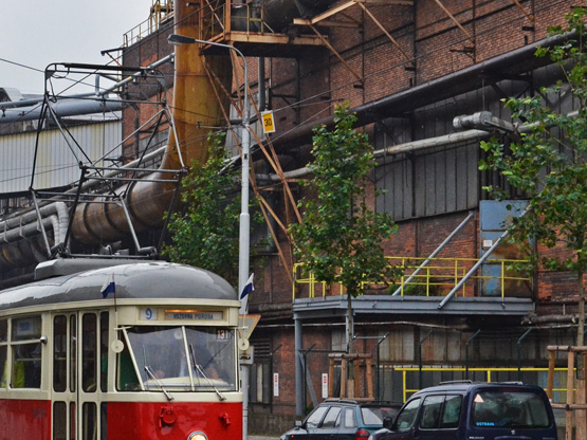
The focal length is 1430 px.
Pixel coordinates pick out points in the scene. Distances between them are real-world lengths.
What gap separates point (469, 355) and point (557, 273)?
323 centimetres

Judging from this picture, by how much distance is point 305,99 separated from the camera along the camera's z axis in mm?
46092

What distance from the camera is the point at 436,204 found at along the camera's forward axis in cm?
3966

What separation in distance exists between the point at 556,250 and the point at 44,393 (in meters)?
20.7

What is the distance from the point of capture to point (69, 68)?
928 inches

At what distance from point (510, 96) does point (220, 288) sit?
863 inches

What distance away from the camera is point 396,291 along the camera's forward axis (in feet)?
119

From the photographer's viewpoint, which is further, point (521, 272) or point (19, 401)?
point (521, 272)

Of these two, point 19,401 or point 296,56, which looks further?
point 296,56

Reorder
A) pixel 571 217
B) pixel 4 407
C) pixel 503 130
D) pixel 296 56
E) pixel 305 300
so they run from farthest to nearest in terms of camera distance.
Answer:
pixel 296 56, pixel 305 300, pixel 503 130, pixel 571 217, pixel 4 407

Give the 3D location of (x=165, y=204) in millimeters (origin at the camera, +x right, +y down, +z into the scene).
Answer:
(-3979, -476, 44540)

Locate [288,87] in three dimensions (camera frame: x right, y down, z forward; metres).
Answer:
(-0.18, -4.38, 47.45)

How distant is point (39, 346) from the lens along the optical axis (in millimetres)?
16399

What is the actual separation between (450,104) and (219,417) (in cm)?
2480

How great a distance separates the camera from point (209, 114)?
4441 cm

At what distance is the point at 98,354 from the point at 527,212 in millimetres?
12613

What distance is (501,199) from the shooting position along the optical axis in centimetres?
3305

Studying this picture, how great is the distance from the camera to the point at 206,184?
4022 cm

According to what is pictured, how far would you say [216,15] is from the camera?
45038mm

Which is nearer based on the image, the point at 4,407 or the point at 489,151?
the point at 4,407

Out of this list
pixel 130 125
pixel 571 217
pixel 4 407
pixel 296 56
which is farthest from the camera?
pixel 130 125

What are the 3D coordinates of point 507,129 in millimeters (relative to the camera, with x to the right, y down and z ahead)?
(4533, -1932, 31115)

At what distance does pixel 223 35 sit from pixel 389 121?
6.07m
